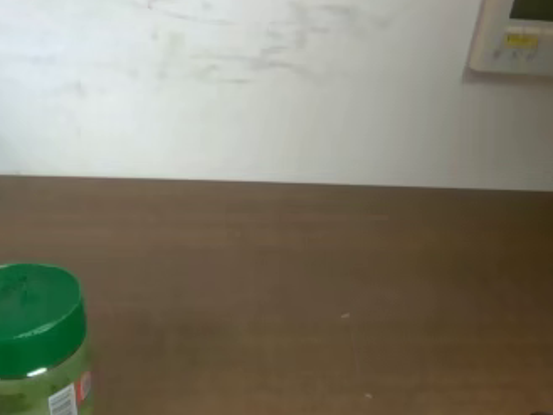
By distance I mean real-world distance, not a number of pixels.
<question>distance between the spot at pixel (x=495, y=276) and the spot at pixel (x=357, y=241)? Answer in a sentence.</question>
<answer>I get 128 mm.</answer>
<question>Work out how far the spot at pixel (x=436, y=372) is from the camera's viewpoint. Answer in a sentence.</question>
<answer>The spot at pixel (x=436, y=372) sits about 375 mm away.</answer>
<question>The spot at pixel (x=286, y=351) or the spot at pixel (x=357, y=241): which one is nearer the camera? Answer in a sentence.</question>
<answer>The spot at pixel (x=286, y=351) sits closer.</answer>
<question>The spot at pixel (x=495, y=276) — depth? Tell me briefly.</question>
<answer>510 mm from the camera.</answer>
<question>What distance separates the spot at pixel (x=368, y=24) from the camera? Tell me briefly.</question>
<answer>Estimated at 597 mm.</answer>
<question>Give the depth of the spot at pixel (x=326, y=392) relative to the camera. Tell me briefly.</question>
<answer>Estimated at 344 mm.</answer>
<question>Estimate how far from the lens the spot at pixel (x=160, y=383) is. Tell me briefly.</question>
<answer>Approximately 331 mm.</answer>
